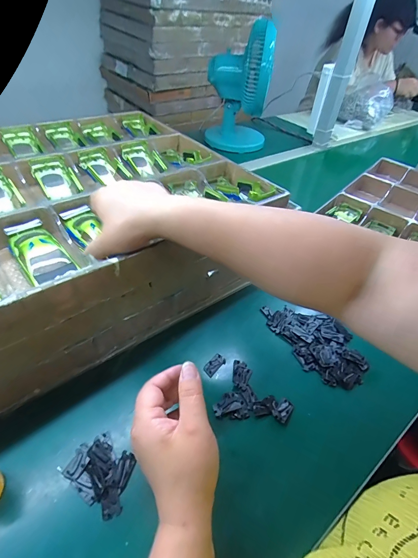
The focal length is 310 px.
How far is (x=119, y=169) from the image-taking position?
0.525m

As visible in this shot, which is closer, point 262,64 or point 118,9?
point 262,64

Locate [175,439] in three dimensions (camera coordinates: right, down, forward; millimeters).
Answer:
(-27, 132, 255)

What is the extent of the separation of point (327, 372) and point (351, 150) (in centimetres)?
106.2

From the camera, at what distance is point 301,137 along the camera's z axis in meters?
1.077

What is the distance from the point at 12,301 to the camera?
28.0 cm

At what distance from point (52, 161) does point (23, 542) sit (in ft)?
1.598

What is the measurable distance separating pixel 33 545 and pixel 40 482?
0.051m

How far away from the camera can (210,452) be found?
254 mm

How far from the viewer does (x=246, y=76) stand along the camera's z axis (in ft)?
2.758

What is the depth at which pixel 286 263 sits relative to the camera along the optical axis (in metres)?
0.294

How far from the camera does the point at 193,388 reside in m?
0.282

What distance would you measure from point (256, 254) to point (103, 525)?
30.1 cm

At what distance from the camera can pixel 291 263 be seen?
291mm

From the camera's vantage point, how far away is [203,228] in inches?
11.86

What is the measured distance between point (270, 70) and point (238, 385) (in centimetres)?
79.5

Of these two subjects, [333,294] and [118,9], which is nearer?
[333,294]

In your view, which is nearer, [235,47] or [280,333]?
[280,333]

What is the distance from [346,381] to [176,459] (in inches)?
10.98

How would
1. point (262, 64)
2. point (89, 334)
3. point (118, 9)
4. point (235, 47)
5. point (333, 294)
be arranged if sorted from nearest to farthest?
point (333, 294), point (89, 334), point (262, 64), point (118, 9), point (235, 47)

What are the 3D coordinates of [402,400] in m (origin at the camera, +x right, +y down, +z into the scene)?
(0.252, 0.158, 0.402)

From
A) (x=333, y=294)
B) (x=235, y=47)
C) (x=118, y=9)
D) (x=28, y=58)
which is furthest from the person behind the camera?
(x=28, y=58)

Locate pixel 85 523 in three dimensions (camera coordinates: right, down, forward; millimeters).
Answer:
(-119, 236, 298)
